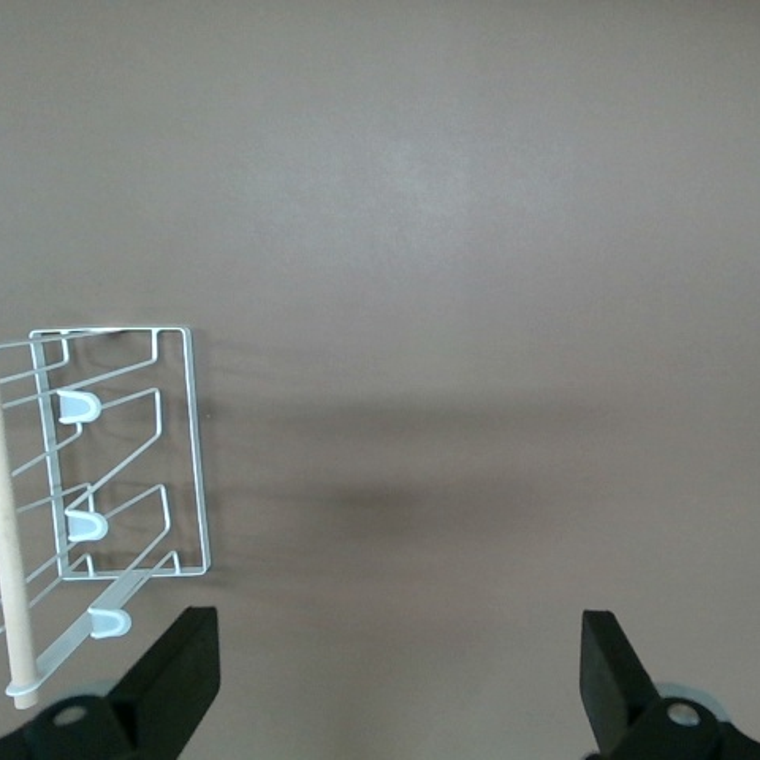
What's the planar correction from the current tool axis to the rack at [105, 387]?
26.9 centimeters left and 3.2 centimeters up

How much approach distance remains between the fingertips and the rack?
34.4 centimeters

